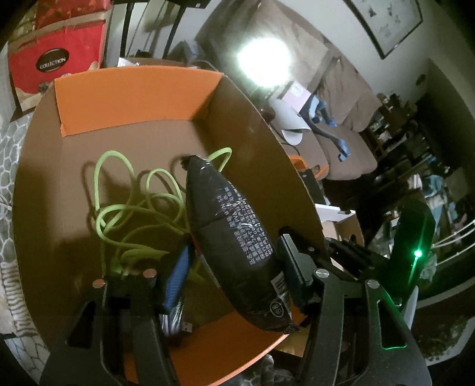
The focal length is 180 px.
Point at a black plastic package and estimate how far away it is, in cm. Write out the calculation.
Position in the image: (234, 237)
Endpoints: (204, 261), (265, 230)
Span in the image = √((265 - 204)² + (261 - 230)²) = 68 px
Actual span ≈ 4.0 cm
Depth = focal length × actual span / span in the image = 180 × 4.0 / 68 = 10.6 cm
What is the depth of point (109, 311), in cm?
5.1
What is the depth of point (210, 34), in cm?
67.0
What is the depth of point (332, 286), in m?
0.065
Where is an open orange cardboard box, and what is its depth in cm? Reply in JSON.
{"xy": [134, 92], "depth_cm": 18.1}
